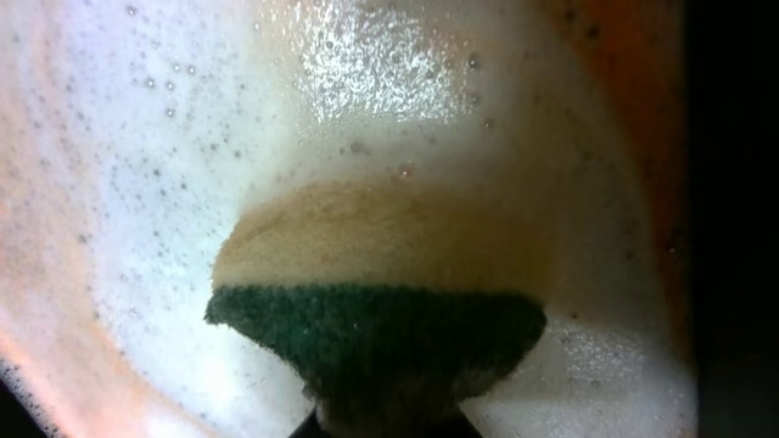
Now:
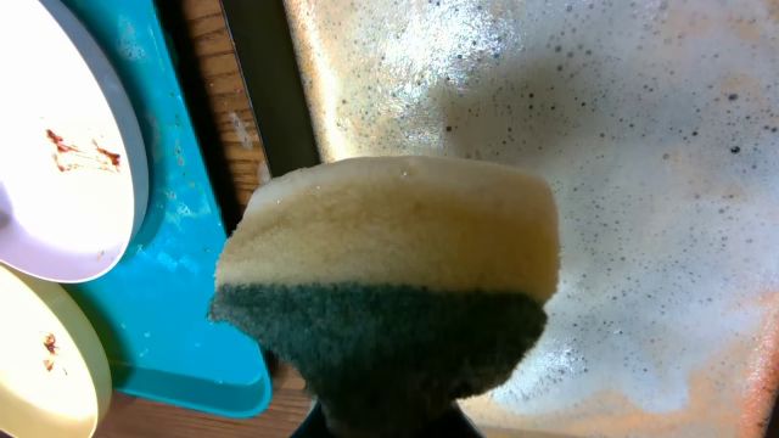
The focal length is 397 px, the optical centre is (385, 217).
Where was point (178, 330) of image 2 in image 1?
out of view
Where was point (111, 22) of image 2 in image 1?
out of view
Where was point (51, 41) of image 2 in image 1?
out of view
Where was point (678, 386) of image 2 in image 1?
out of view
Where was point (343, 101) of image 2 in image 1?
out of view
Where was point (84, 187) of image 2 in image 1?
out of view
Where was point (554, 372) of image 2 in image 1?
out of view
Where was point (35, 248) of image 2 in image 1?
out of view
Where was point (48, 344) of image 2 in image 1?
out of view
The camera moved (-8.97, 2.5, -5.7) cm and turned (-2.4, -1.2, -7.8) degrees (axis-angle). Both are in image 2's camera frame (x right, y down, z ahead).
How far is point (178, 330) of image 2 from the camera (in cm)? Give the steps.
In image 1: out of view, so can't triangulate
Depth ≈ 26.9 cm
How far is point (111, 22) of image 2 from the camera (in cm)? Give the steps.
In image 1: out of view, so can't triangulate
Depth ≈ 18.0 cm
